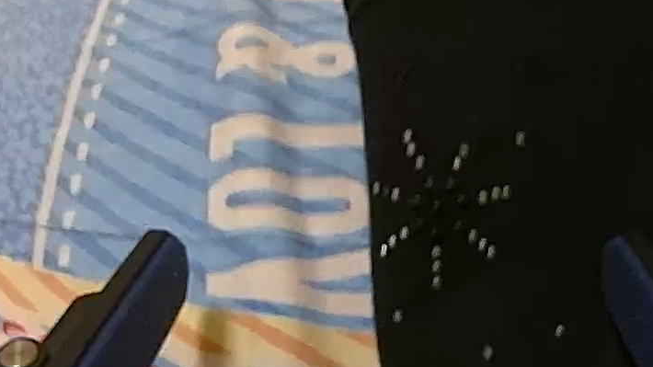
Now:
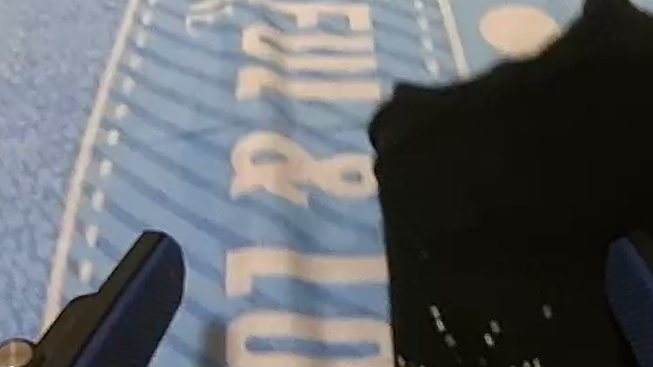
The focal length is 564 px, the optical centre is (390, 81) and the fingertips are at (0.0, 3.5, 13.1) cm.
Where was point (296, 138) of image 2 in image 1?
[276, 30]
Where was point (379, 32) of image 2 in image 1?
out of view
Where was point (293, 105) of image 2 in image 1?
[275, 4]
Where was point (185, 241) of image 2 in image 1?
[174, 120]
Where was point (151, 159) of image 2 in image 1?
[146, 54]
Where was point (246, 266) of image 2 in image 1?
[229, 133]
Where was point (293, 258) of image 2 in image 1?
[272, 124]
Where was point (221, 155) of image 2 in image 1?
[208, 46]
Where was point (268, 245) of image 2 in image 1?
[248, 112]
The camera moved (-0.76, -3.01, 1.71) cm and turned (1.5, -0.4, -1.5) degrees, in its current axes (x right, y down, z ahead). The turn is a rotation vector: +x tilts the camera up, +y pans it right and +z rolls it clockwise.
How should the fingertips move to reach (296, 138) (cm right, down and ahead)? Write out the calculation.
Same point in image 1: (276, 30)
Lens distortion: small
Corrected for the turn = (276, 30) rotated by (-1.5, 0.4, 1.5) degrees = (282, 42)
Disparity in y = 42 - 138 = -96 px
Pixels from centre = 42 - 81 = -39 px
Depth = (focal length · move down - pixels from centre · move ahead) / disparity = (564 · (-3.01) - (-39) · 1.71) / (-96) = (-1697.64 - (-66.69)) / (-96) = -1630.95 / (-96) = 17.0 cm
Right of the camera = (x - centre x) · depth / focal length = (296 - 390) · 17.0 / 564 = -2.8 cm
Down from the camera = (y - centre y) · depth / focal length = (138 - 81) · 17.0 / 564 = 1.7 cm
Offset = (right, down, depth) - fingertips = (-2.8, 1.7, 17.0) - (0.0, 3.5, 13.1) = (-2.8, -1.8, 3.9) cm
Between the fingers? no
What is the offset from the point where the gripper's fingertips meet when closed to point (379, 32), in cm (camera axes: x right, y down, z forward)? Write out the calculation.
Same point in image 1: out of view, so can't triangulate
Depth by eye ≈ 20.2 cm
Right of the camera = (x - centre x) · depth / focal length = (379 - 390) · 20.2 / 564 = -0.4 cm
Down from the camera = (y - centre y) · depth / focal length = (32 - 81) · 20.2 / 564 = -1.8 cm
Offset = (right, down, depth) - fingertips = (-0.4, -1.8, 20.2) - (0.0, 3.5, 13.1) = (-0.4, -5.3, 7.1) cm
Between the fingers? no
